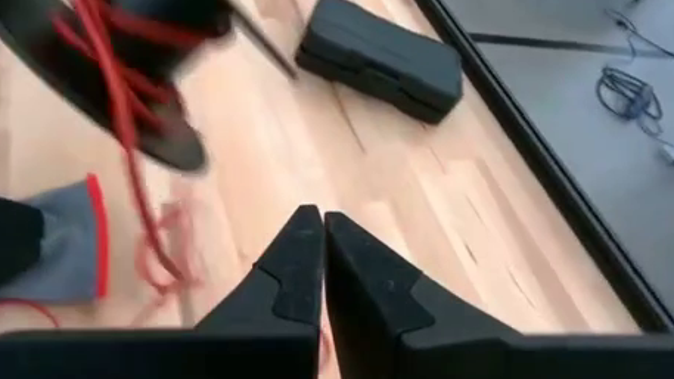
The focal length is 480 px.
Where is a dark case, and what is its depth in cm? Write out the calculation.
Location: (378, 55)
Endpoints: (306, 26), (461, 95)
Size in pixels = sqrt((461 - 306)^2 + (95 - 26)^2) = 170 px
Real size ≈ 15.5 cm
Distance from the camera = focal length * real size / size in pixels = 480 * 15.5 / 170 = 43.8 cm
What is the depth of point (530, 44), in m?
2.318
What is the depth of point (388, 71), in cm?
43.3
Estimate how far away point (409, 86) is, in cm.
43.6
